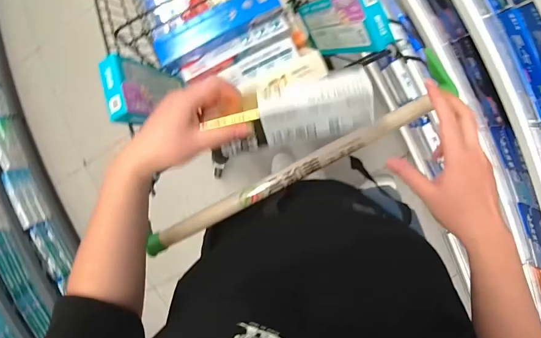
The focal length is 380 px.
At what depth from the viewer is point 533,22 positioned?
1.554 feet

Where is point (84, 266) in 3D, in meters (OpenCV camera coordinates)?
(-0.210, 0.107, 0.373)

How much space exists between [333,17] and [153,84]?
0.352 m

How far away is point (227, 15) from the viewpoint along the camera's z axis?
59.6cm

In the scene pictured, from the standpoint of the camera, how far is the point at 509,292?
0.320 m

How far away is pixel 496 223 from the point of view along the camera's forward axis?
13.18 inches

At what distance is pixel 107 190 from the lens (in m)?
0.393

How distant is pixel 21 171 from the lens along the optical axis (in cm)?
135.6

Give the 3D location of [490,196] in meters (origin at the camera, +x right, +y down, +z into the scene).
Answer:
(0.226, 0.030, 0.340)

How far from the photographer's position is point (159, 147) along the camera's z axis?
0.397m

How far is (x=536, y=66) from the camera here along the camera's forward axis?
0.527 meters

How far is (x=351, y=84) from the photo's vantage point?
408mm

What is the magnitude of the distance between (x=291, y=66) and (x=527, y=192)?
2.155 feet

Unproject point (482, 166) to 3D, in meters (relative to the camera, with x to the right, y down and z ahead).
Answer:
(0.218, -0.002, 0.343)

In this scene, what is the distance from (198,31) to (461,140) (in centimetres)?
45.1
